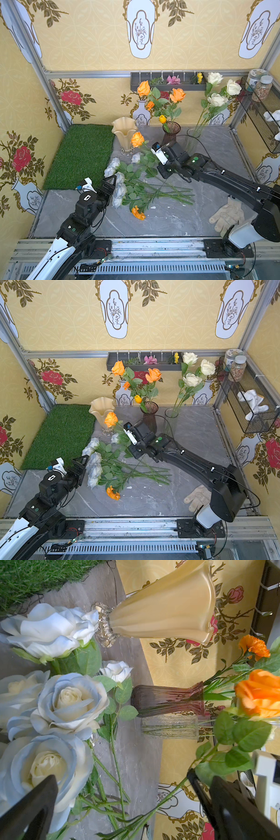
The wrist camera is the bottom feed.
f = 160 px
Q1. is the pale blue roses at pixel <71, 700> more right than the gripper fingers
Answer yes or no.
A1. No.

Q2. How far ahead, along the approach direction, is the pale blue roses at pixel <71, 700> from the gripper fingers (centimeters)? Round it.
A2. About 8 centimeters, forward only.

